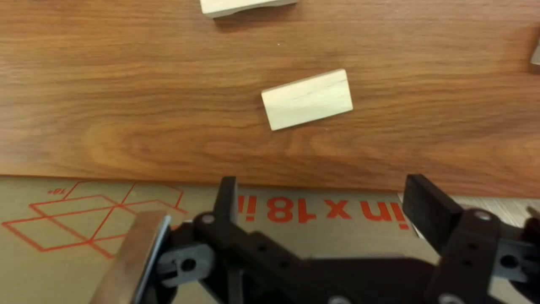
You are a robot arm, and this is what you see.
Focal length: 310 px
A string stretched from pixel (301, 151) to the wooden bar at pixel (307, 99) would measure 0.047 m.
Measured from the camera, the wooden bar at pixel (307, 99) is 0.230 m away.
The distance from the camera to pixel (317, 109) is 0.232 m.
The z-distance from the camera to pixel (257, 283) is 0.083 m.
As the crow flies, pixel (361, 196) to pixel (257, 283) is 0.194 m.
